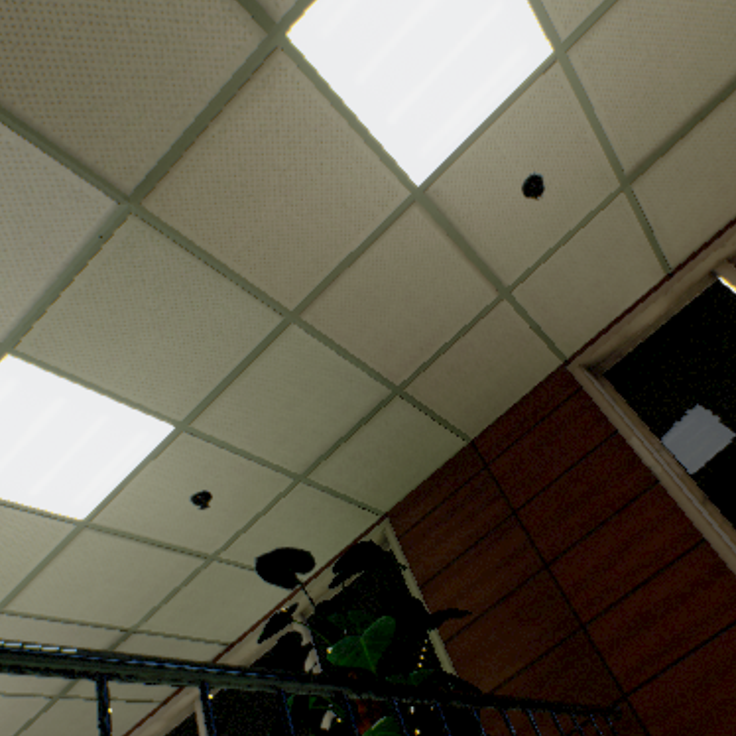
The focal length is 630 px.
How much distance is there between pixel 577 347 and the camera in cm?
479

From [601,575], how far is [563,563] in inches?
11.3

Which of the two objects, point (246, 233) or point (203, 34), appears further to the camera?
point (246, 233)

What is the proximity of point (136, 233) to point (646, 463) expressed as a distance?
3.29m

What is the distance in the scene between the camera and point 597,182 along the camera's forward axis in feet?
12.8

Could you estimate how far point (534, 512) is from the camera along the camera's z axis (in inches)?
174

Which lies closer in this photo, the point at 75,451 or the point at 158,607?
the point at 75,451

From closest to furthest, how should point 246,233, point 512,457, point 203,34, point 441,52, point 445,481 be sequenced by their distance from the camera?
point 203,34
point 441,52
point 246,233
point 512,457
point 445,481

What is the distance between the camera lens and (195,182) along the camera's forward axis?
128 inches

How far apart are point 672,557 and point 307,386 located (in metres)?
2.59

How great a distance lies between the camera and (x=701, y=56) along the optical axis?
3597 mm

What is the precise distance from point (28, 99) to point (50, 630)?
3.79 m

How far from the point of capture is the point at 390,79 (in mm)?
3221

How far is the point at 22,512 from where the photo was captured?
4.16 m

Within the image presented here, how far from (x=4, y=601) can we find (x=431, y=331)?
3481mm

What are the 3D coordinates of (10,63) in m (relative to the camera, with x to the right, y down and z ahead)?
(-1.31, -1.11, 2.82)

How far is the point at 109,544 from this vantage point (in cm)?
456

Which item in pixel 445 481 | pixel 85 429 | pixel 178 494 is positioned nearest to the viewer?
pixel 85 429

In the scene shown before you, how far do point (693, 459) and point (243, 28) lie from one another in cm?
353

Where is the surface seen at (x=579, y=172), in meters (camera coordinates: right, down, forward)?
(1.29, -1.16, 3.83)

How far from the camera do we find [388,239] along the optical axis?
374 centimetres

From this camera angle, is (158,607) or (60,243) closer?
(60,243)

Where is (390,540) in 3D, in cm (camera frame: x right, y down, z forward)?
(20, 146, 517)
